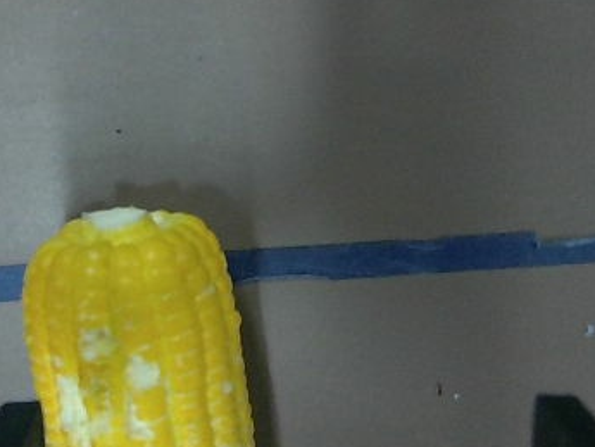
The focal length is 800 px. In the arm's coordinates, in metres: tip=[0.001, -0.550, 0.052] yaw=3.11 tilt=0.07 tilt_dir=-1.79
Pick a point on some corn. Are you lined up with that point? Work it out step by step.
Corn: at (133, 318)
Where the gripper would land: (264, 328)
Gap right in the image ≈ -0.031 m
Gap up in the image ≈ 0.017 m
Image right, in the arm's axes = (cos(yaw), sin(yaw)) = (cos(3.11), sin(3.11)) = (-1.000, 0.032)
Image up, in the arm's axes = (-sin(yaw), cos(yaw)) = (-0.032, -1.000)
Move = gap right × image right + gap up × image up = -0.031 × (-1.000, 0.032) + 0.017 × (-0.032, -1.000) = (0.030, -0.018) m
New position = tip + move = (0.001, -0.550) + (0.030, -0.018) = (0.031, -0.568) m
Length of the move = √(0.030² + (-0.018)²) = 0.035 m
Lined up (within 0.02 m)? 0.035 ≥ 0.02, so no
